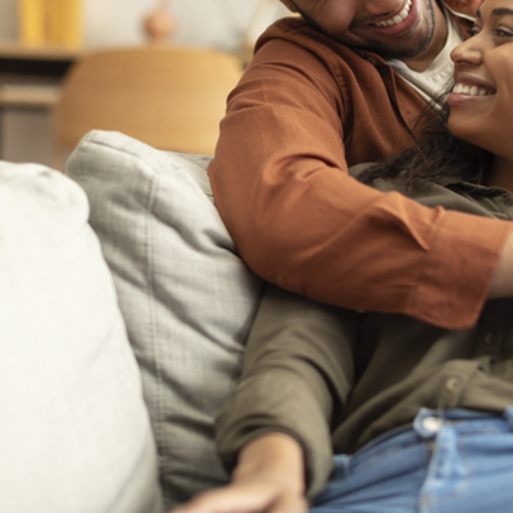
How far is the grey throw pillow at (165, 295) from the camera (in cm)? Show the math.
Opposite edges: (115, 132), (222, 485)
Actual size ~ 37.9 cm
Size in the image = sqrt((222 - 115)**2 + (485 - 132)**2) = 369 px
Focal length ~ 920 px
Depth = focal length * actual size / size in the image = 920 * 37.9 / 369 = 94.5 cm
